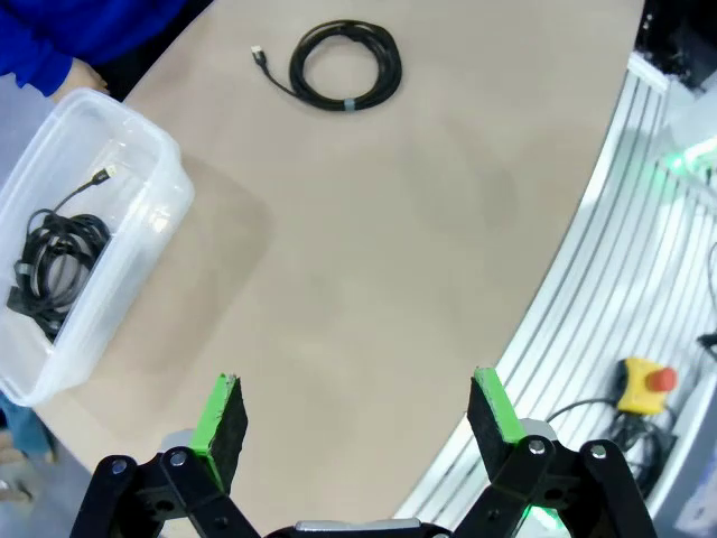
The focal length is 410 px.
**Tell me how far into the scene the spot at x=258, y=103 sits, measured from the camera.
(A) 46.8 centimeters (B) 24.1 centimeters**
A

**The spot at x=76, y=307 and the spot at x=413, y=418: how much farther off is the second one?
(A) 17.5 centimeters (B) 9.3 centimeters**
B

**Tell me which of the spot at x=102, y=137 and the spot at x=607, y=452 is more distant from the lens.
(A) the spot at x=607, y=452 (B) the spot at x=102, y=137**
B

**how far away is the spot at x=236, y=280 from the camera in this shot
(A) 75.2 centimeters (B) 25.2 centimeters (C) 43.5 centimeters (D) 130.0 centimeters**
C

